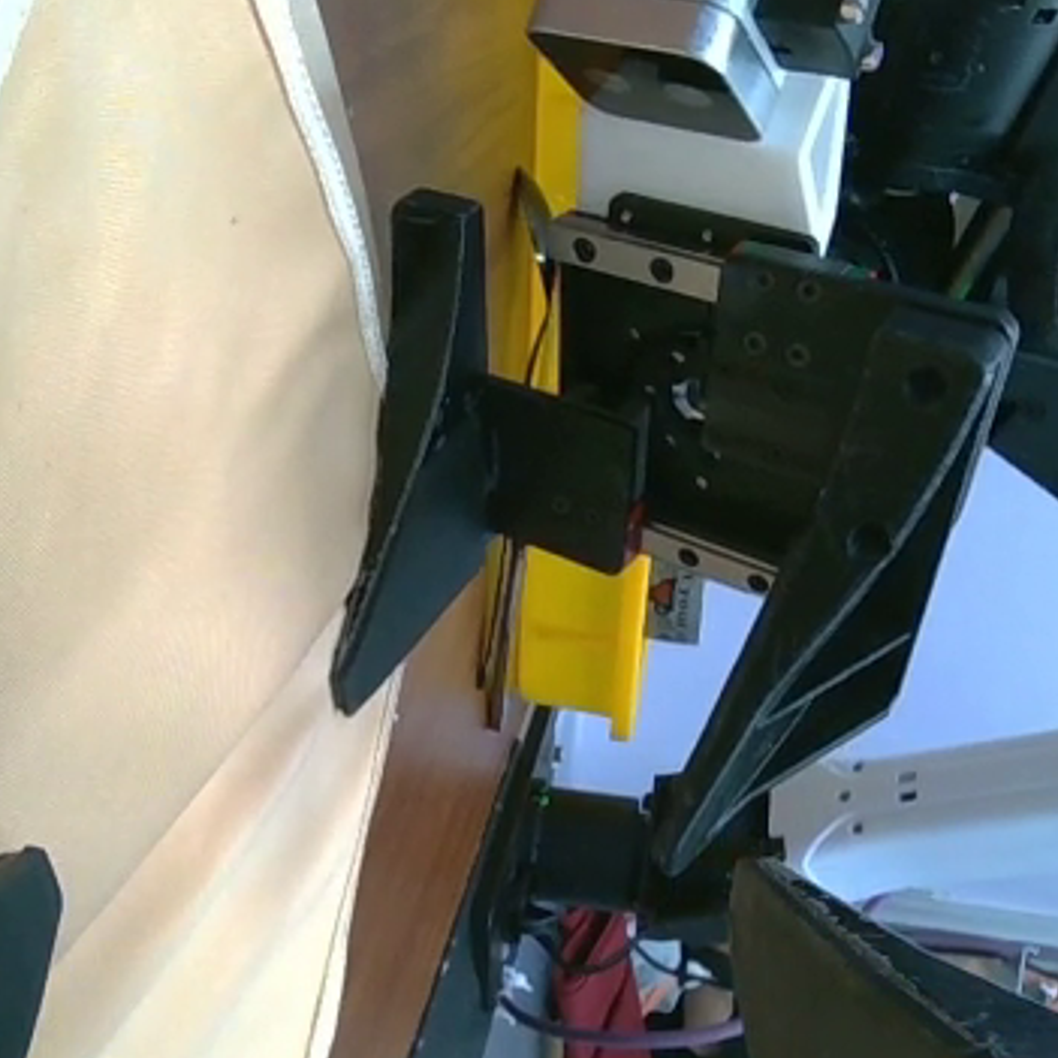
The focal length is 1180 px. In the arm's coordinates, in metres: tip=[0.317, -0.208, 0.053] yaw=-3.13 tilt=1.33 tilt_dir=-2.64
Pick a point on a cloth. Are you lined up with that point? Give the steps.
Cloth: at (13, 598)
Where the gripper would land if lowered straight down: (40, 827)
Offset right in the image: about -0.002 m
Offset up in the image: about 0.033 m
Image right, in the arm's axes = (cos(yaw), sin(yaw)) = (cos(-3.13), sin(-3.13)) = (-1.000, -0.012)
Image up, in the arm's axes = (-sin(yaw), cos(yaw)) = (0.012, -1.000)
Move = offset right * image right + offset up * image up = -0.002 * (-1.000, -0.012) + 0.033 * (0.012, -1.000) = (0.002, -0.033) m
Goal = tip + move = (0.317, -0.208) + (0.002, -0.033) = (0.319, -0.241) m
Length of the move = sqrt(0.002^2 + (-0.033)^2) = 0.033 m
Lined up (within 0.02 m)? 0.033 >= 0.02, so no
